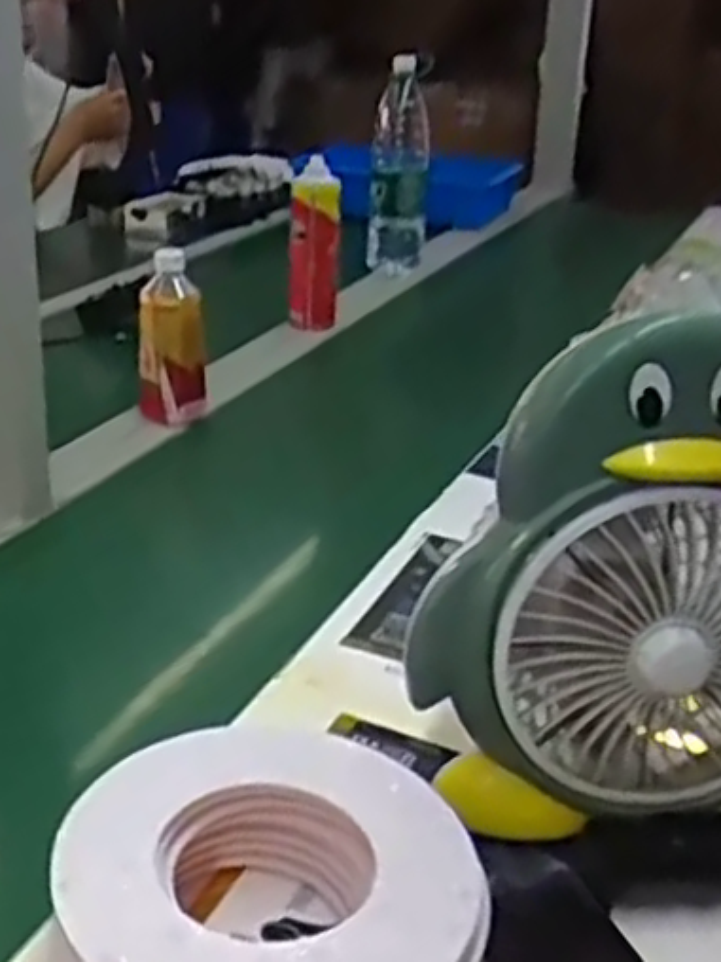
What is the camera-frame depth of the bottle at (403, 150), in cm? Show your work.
Edge pixels: (405, 53), (394, 274)
Real size parallel to the image plane ≈ 35.3 cm
Size in the image = √((405 - 394)² + (274 - 53)²) = 221 px
Focal length ≈ 1140 px
Distance from the camera = focal length · real size / size in the image = 1140 · 35.3 / 221 = 182.1 cm
